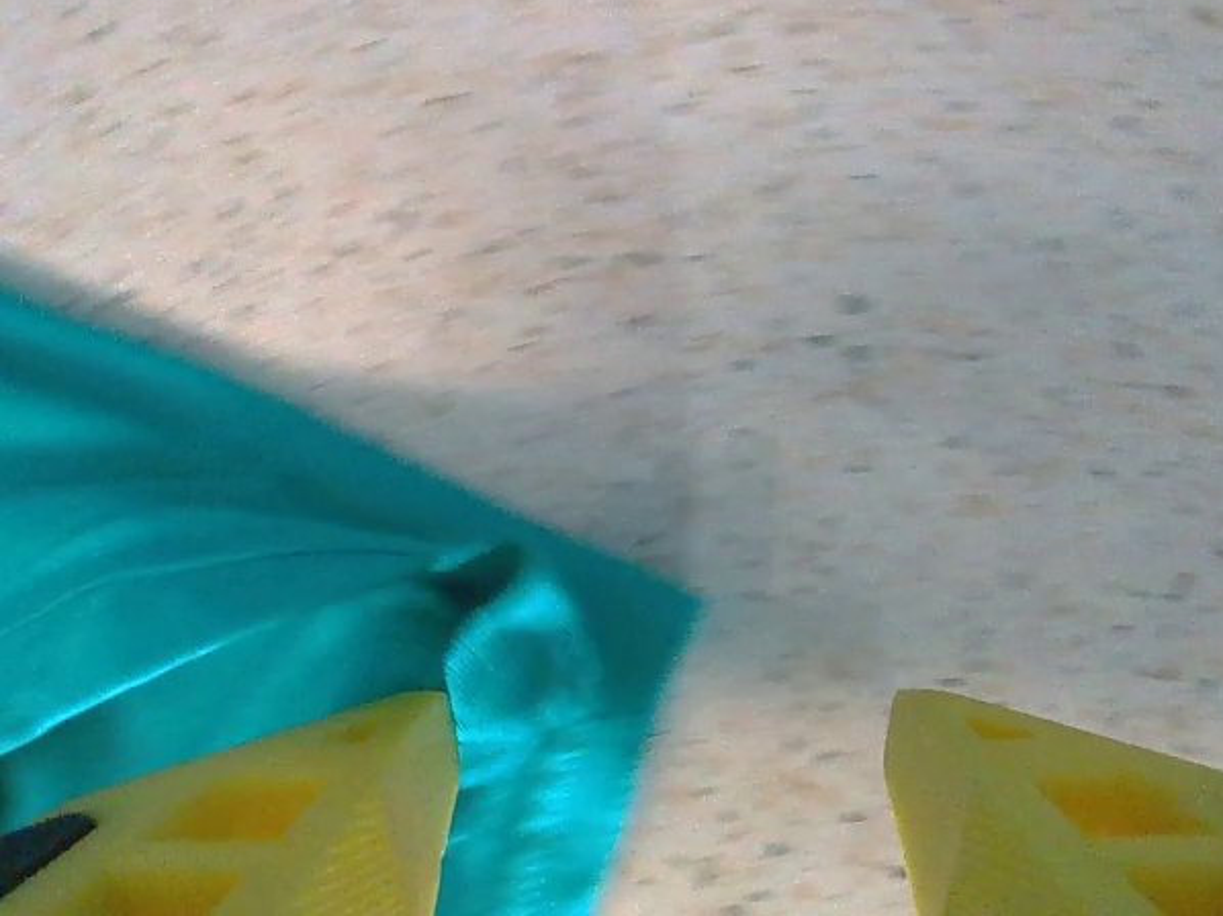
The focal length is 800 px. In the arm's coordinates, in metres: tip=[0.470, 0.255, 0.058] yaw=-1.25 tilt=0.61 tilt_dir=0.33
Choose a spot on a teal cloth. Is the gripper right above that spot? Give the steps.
Teal cloth: at (230, 573)
Spot straight below the gripper: (669, 680)
Gap right in the image ≈ -0.072 m
Gap up in the image ≈ 0.018 m
Image right, in the arm's axes = (cos(yaw), sin(yaw)) = (cos(-1.25), sin(-1.25)) = (0.315, -0.949)
Image up, in the arm's axes = (-sin(yaw), cos(yaw)) = (0.949, 0.315)
Move = gap right · image right + gap up · image up = -0.072 · (0.315, -0.949) + 0.018 · (0.949, 0.315) = (-0.006, 0.074) m
Goal = tip + move = (0.470, 0.255) + (-0.006, 0.074) = (0.464, 0.329) m
Length of the move = √((-0.006)² + 0.074²) = 0.074 m
Lined up (within 0.02 m)? 0.074 ≥ 0.02, so no
